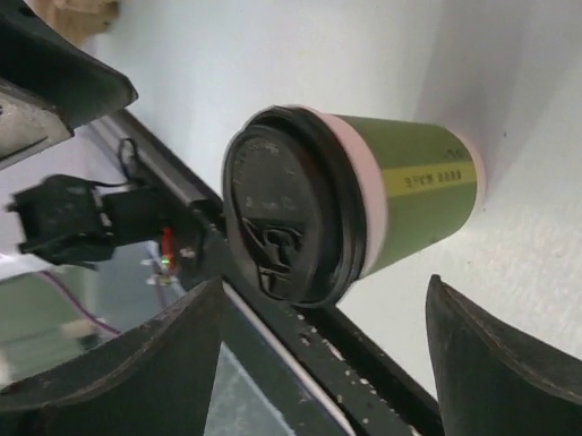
the black lid at (293, 196) approach depth from fingertips (centimetres): 5.3
required lateral move for the black lid at (293, 196): left
tool tip to the cup at (350, 188) (centimetres): 5.1
